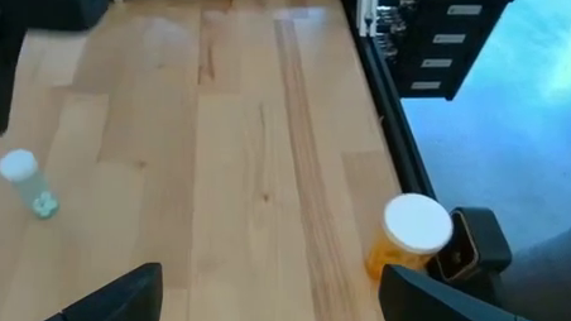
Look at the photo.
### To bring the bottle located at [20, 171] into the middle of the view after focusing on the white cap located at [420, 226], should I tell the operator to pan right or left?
left

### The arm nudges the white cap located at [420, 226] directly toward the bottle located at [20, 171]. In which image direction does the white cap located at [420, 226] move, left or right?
left

